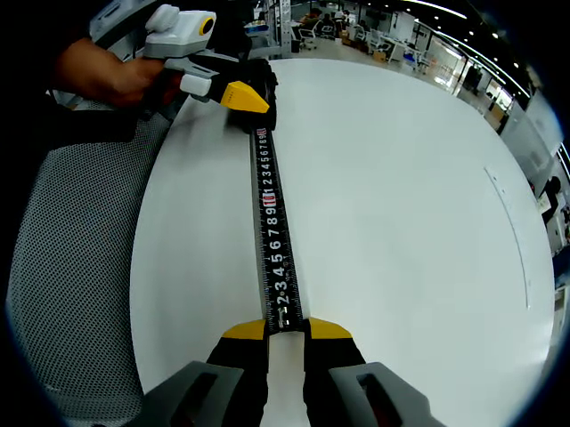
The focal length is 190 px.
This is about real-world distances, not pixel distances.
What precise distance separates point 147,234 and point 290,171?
0.536 ft

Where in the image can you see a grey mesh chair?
(70,268)

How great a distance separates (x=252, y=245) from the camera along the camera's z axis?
0.497 feet

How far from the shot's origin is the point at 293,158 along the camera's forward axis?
0.19 meters

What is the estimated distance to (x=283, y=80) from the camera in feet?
0.91

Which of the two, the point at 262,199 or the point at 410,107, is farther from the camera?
the point at 410,107

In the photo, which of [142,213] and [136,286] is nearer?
[136,286]

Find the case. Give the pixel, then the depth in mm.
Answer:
(261, 89), 180 mm

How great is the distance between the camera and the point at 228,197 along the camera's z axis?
6.74 inches

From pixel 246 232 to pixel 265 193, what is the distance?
3.7 centimetres

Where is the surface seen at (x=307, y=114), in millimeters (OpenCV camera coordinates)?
(28, -152, 223)

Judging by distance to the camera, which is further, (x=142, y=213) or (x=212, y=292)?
(x=142, y=213)

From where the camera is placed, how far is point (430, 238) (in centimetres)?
15.0

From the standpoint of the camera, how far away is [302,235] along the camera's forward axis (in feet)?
0.51

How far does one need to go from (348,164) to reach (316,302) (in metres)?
0.14

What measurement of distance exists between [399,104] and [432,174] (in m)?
0.18

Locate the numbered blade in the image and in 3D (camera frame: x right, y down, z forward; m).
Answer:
(270, 223), at (-0.012, -0.002, 0.136)

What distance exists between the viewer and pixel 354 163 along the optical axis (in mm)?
185

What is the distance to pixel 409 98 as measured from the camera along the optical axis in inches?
10.60

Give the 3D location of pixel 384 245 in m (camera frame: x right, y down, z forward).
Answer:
(0.085, 0.016, 0.149)
